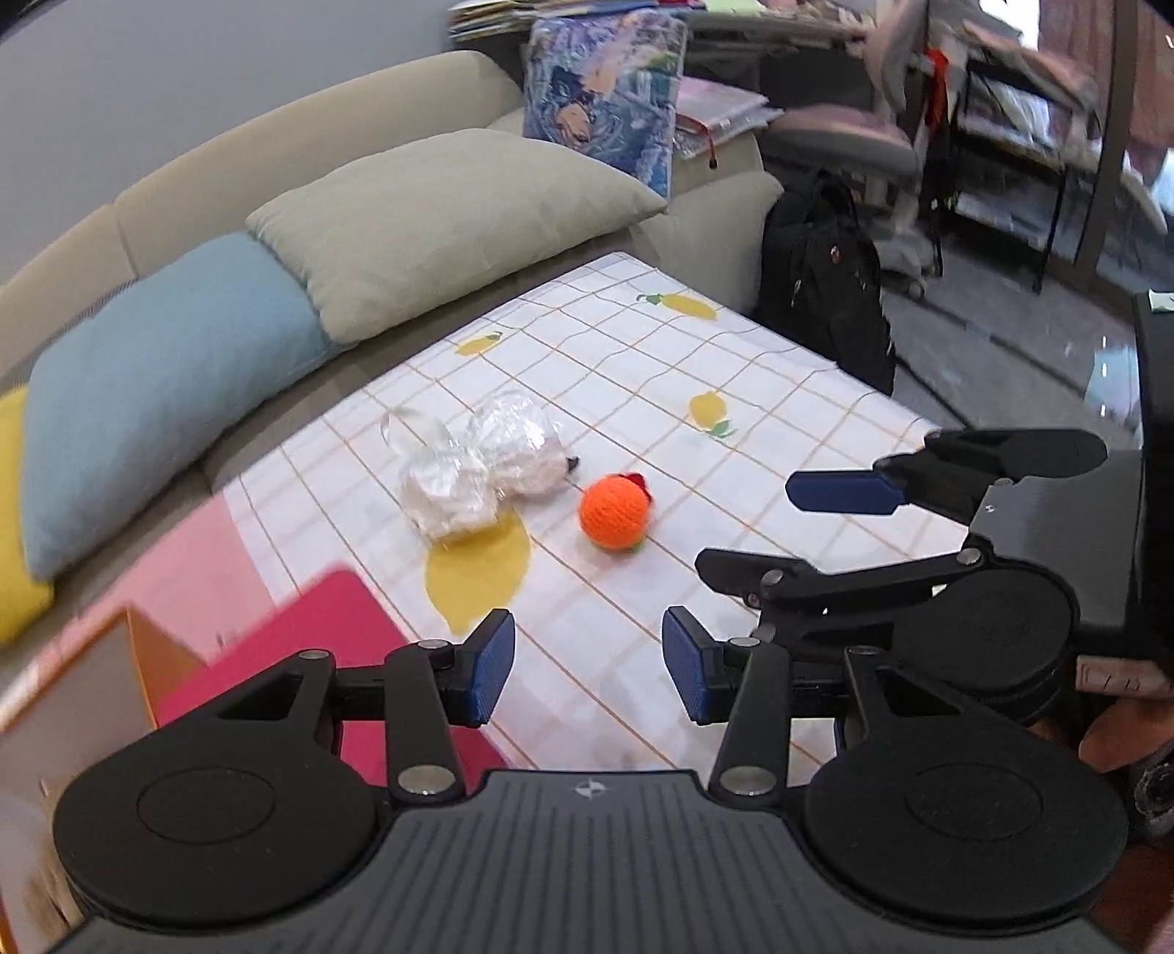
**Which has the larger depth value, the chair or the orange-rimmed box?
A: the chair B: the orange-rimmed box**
A

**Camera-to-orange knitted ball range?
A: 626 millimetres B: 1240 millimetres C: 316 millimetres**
C

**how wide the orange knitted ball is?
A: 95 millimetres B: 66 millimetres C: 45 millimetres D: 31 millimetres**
C

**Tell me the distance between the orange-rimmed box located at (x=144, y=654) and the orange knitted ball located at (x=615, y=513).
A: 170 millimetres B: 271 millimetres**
B

